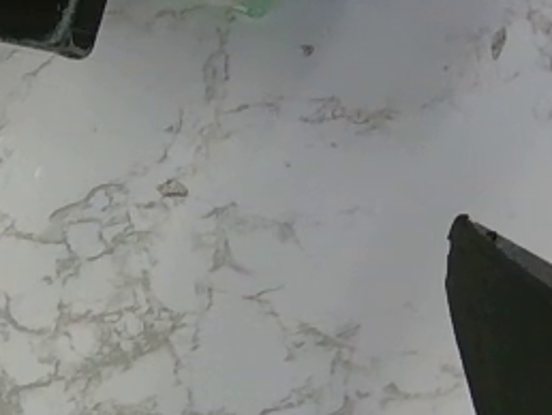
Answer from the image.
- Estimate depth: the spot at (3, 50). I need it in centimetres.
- 35 centimetres
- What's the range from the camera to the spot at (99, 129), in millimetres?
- 351 millimetres
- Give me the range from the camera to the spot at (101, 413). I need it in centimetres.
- 35 centimetres
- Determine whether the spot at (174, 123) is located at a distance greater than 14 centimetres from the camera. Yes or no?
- yes
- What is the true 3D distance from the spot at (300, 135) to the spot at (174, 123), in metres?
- 0.05 metres
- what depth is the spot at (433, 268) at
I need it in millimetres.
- 353 millimetres
